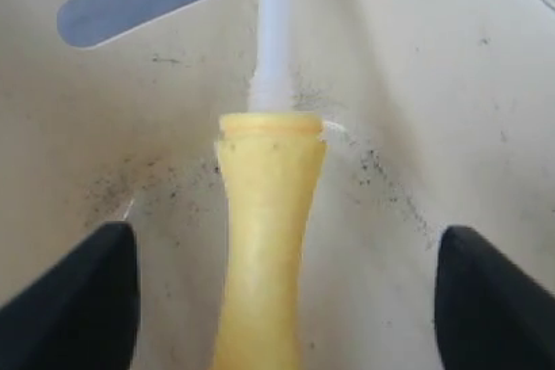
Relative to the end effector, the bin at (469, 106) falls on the right.
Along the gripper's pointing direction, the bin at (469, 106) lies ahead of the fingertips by 12 cm.
